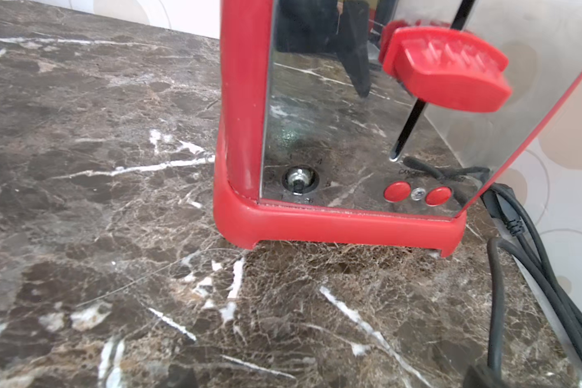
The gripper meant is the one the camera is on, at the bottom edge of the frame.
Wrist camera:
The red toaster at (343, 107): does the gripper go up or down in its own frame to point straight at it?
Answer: Up.
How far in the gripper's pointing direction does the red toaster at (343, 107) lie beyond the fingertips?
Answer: 2.6 inches.
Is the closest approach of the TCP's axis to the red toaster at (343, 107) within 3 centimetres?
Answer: No.
